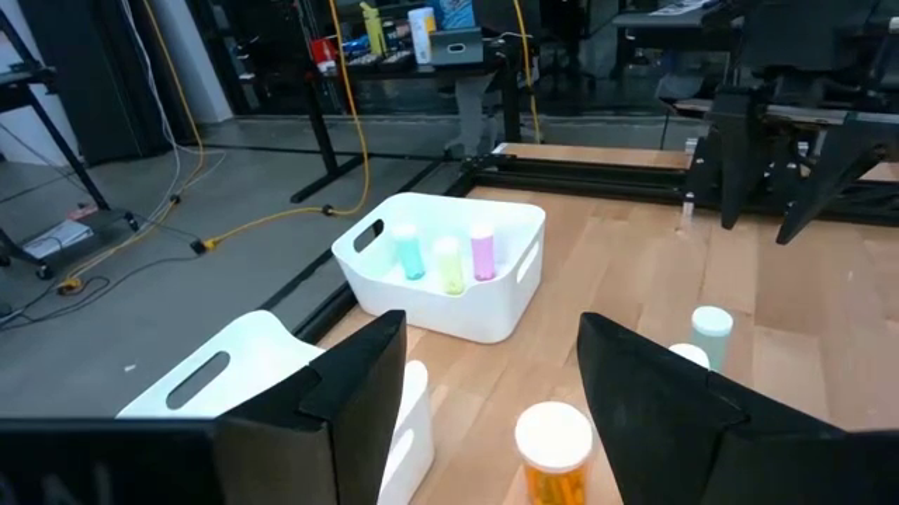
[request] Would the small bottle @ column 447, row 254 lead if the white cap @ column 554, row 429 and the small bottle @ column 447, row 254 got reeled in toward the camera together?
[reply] No
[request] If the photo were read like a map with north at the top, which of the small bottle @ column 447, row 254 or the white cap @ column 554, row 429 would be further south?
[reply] The white cap
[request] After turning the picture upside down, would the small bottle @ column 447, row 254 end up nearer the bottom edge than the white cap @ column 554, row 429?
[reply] Yes
